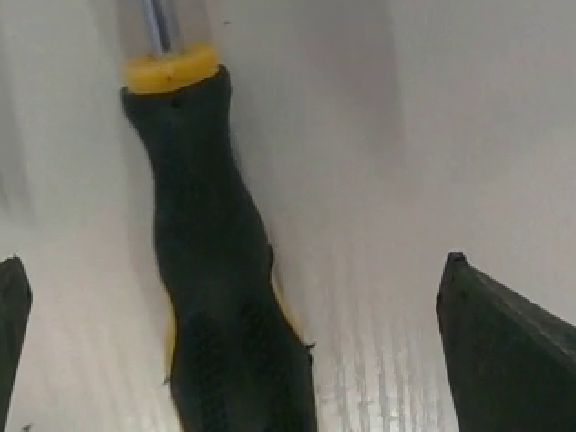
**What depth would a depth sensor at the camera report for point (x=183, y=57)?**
14 cm

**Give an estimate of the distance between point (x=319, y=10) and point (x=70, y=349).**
9 cm

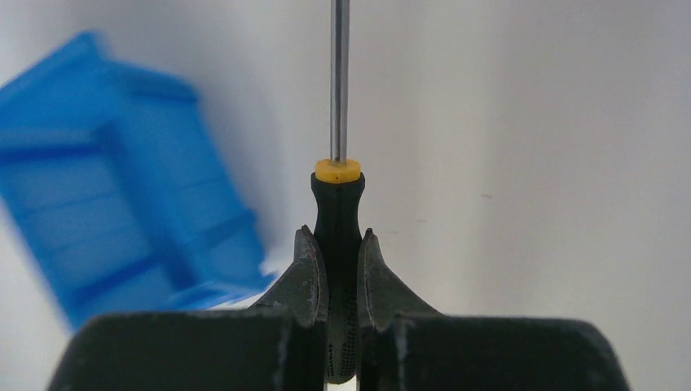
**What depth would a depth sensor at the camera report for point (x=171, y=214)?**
26 cm

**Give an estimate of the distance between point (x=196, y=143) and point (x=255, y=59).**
10 cm

